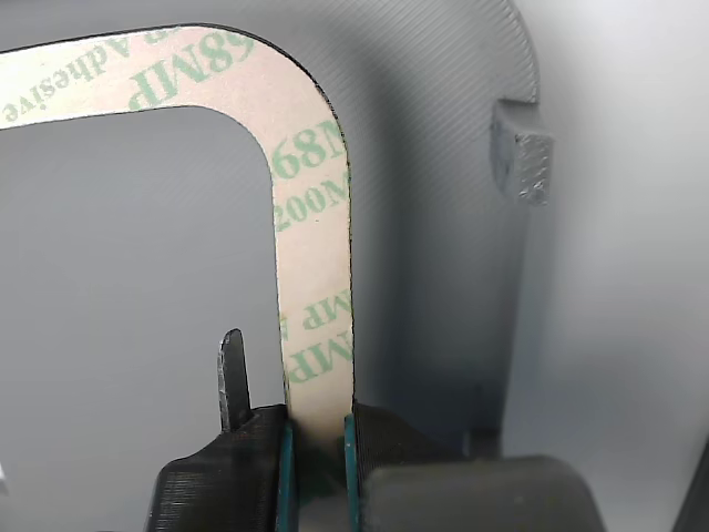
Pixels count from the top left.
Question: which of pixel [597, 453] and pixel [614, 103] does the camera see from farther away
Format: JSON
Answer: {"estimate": "pixel [597, 453]"}

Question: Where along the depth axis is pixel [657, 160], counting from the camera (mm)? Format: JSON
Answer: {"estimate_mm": 182}

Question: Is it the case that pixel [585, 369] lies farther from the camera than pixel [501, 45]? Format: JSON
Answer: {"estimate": true}

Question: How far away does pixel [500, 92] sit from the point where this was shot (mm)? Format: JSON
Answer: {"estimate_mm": 133}

